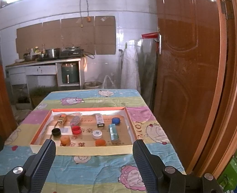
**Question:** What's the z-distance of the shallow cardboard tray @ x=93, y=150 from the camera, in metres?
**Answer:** Around 0.337 metres.

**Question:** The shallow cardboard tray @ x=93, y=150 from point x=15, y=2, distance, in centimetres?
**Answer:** Around 298.3 centimetres.

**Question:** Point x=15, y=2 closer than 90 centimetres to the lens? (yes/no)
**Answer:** No.

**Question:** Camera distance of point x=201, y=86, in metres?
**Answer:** Around 0.598 metres.

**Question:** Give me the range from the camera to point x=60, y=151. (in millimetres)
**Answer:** Around 327 millimetres.

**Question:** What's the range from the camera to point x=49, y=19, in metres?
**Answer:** Around 1.933 metres.

